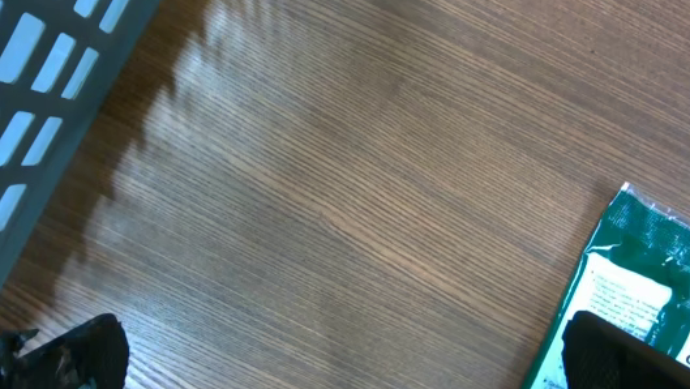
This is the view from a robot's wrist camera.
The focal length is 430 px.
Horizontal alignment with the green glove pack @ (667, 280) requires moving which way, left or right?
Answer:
right
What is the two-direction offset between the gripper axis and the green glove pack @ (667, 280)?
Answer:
189 millimetres to the right, 86 millimetres down
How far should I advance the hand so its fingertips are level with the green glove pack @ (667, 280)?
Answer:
129 millimetres
